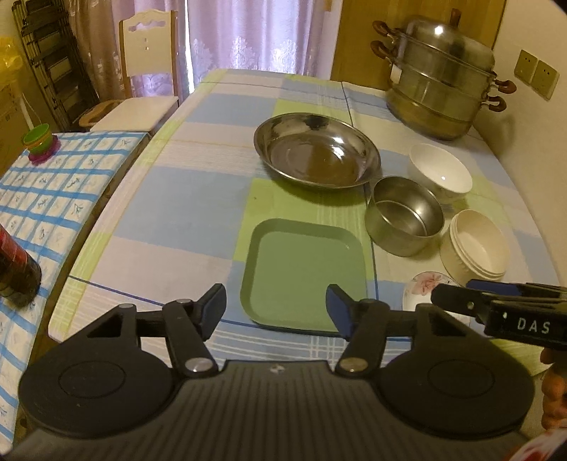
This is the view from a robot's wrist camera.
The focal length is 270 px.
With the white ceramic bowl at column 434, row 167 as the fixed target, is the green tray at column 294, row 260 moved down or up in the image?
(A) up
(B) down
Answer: A
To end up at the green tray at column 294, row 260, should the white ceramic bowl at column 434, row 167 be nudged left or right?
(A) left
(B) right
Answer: A
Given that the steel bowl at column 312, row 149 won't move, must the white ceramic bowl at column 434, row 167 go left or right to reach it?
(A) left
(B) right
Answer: A
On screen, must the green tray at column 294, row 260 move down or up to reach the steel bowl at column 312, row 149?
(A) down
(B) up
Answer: B
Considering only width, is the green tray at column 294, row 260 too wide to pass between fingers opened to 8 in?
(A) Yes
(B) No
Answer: B
